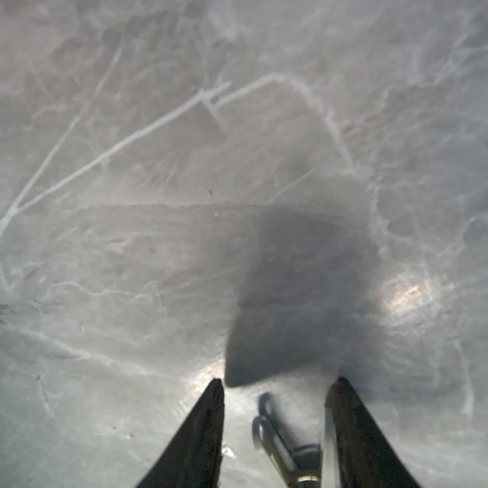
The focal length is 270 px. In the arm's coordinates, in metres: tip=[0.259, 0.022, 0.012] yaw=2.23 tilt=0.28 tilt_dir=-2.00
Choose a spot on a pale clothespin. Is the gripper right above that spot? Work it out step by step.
Pale clothespin: at (276, 439)
Where the gripper would land: (281, 384)
Offset right in the picture ≈ -0.002 m
Offset up in the picture ≈ -0.022 m
Picture right, in the arm's axes = (cos(yaw), sin(yaw)) = (cos(2.23), sin(2.23)) = (-0.612, 0.790)
Picture up, in the arm's axes = (-sin(yaw), cos(yaw)) = (-0.790, -0.612)
Move = offset right * picture right + offset up * picture up = -0.002 * (-0.612, 0.790) + (-0.022) * (-0.790, -0.612) = (0.019, 0.012) m
Goal = tip + move = (0.259, 0.022) + (0.019, 0.012) = (0.278, 0.034) m
Length of the move = sqrt(0.019^2 + 0.012^2) = 0.022 m
Lined up (within 0.02 m)? 0.022 >= 0.02, so no
